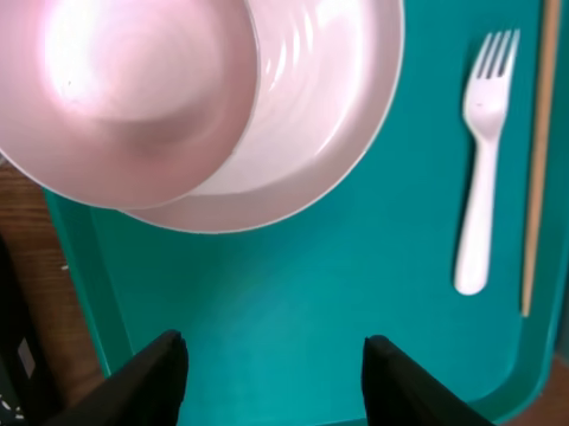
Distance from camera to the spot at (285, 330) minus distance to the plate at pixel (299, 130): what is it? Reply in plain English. About 50 millimetres further away.
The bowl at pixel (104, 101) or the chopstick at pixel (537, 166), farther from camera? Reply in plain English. The chopstick, by depth.
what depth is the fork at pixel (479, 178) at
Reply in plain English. Looks like 225 millimetres.
